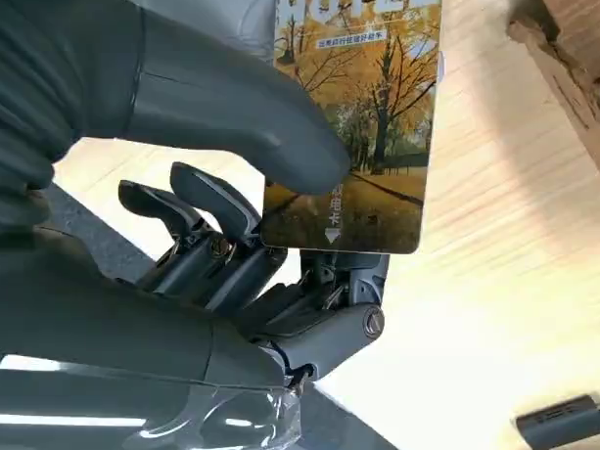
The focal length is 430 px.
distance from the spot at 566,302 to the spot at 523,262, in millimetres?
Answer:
57 millimetres
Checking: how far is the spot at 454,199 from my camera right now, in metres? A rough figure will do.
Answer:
0.22 metres
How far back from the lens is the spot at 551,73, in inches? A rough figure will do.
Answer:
6 inches
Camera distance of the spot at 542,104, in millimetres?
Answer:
188 millimetres
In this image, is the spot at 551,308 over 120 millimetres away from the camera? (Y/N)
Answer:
Y
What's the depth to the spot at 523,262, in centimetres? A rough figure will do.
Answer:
25 centimetres
